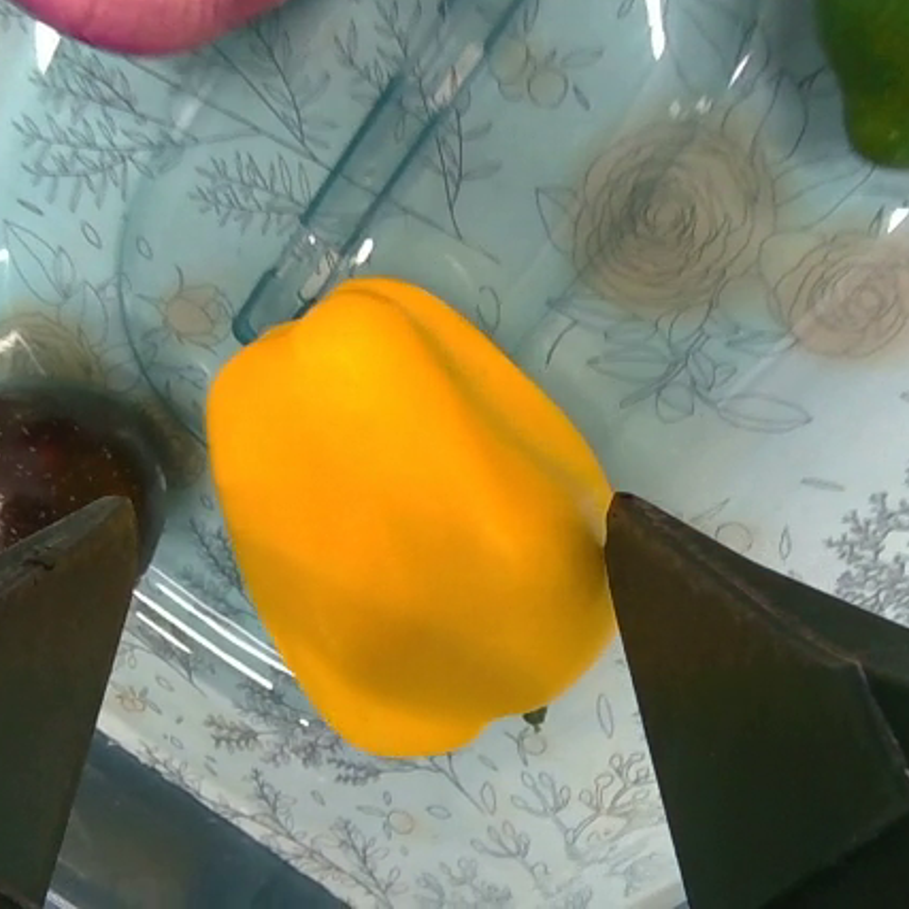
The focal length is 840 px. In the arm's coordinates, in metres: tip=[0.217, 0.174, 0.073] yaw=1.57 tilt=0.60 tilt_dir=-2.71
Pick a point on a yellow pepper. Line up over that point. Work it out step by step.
Yellow pepper: pixel (416, 503)
Where the gripper would land: (369, 515)
Gap right in the image ≈ 0.009 m
Gap up in the image ≈ 0.005 m
Image right, in the arm's axes = (cos(yaw), sin(yaw)) = (cos(1.57), sin(1.57)) = (0.001, 1.000)
Image up, in the arm's axes = (-sin(yaw), cos(yaw)) = (-1.000, 0.001)
Move = gap right × image right + gap up × image up = 0.009 × (0.001, 1.000) + 0.005 × (-1.000, 0.001) = (-0.005, 0.009) m
New position = tip + move = (0.217, 0.174) + (-0.005, 0.009) = (0.212, 0.183) m
Distance to move = √((-0.005)² + 0.009²) = 0.010 m
Lined up to begin with (within 0.02 m)? 0.010 < 0.02, so yes
